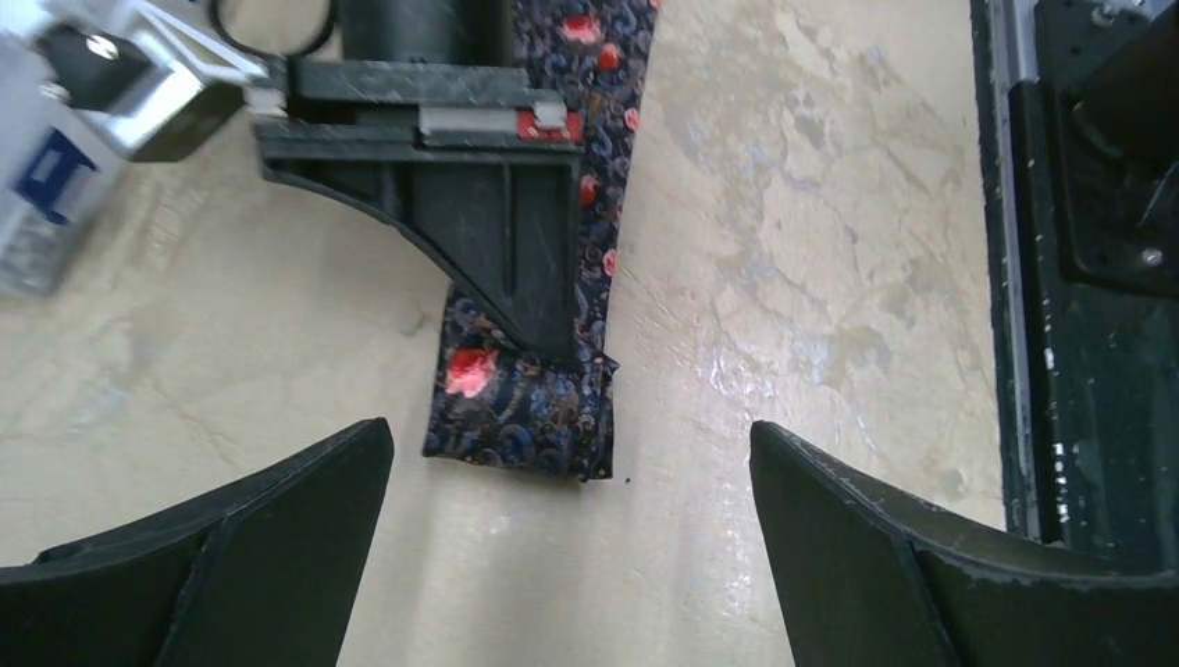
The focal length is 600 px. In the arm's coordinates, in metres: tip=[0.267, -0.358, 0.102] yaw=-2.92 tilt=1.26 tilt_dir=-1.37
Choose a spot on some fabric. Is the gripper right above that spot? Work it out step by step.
Fabric: at (522, 410)
Spot straight below the gripper: (555, 494)
Error right in the picture ≈ -0.013 m
Error up in the picture ≈ 0.022 m
Picture right, in the arm's axes = (cos(yaw), sin(yaw)) = (cos(-2.92), sin(-2.92)) = (-0.976, -0.220)
Picture up, in the arm's axes = (-sin(yaw), cos(yaw)) = (0.220, -0.976)
Move = error right × picture right + error up × picture up = -0.013 × (-0.976, -0.220) + 0.022 × (0.220, -0.976) = (0.018, -0.019) m
New position = tip + move = (0.267, -0.358) + (0.018, -0.019) = (0.285, -0.377) m
Length of the move = √(0.018² + (-0.019)²) = 0.026 m
Lined up (within 0.02 m)? 0.026 ≥ 0.02, so no
